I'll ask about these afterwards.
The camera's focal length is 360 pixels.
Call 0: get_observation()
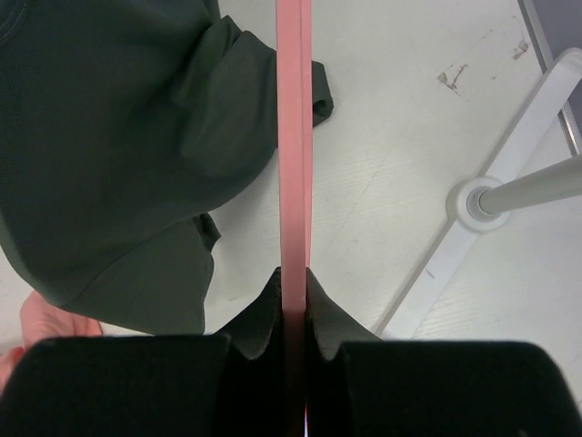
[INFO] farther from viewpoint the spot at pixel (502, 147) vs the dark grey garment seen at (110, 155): spot at pixel (502, 147)
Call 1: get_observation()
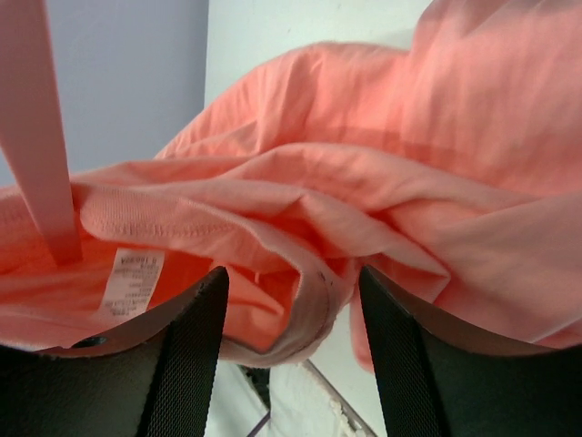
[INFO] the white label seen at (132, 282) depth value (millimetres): 154
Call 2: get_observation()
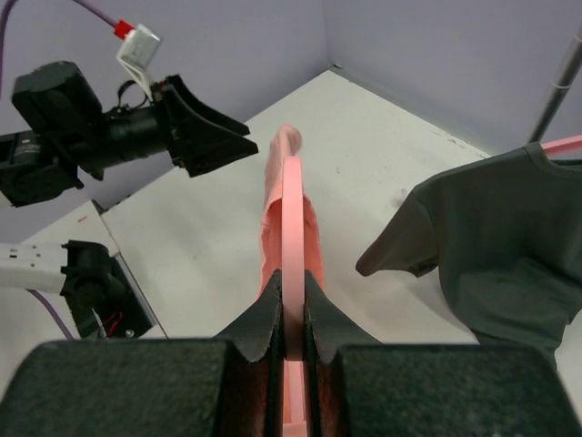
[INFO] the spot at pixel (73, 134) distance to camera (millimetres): 371
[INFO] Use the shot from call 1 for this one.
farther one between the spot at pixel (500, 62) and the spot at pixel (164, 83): spot at pixel (164, 83)
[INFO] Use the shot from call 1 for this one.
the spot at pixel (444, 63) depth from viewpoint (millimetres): 143
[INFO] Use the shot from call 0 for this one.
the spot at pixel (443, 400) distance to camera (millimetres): 31
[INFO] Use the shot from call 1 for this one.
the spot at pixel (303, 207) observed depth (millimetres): 152
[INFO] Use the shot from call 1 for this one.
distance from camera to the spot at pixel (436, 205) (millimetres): 146
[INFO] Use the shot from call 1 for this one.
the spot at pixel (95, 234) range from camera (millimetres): 148
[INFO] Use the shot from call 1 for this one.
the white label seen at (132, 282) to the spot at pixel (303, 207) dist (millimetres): 81
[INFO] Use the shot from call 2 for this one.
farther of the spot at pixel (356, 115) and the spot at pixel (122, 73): spot at pixel (356, 115)
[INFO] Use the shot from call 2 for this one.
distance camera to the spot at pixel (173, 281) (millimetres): 677
